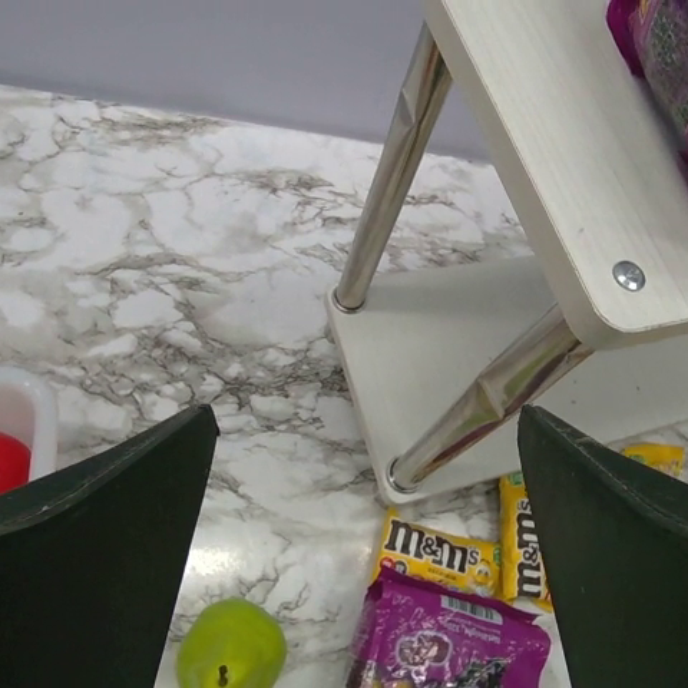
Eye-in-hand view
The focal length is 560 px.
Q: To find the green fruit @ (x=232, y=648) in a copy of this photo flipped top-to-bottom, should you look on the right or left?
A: left
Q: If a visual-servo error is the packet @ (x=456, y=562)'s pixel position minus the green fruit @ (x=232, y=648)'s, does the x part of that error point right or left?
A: right
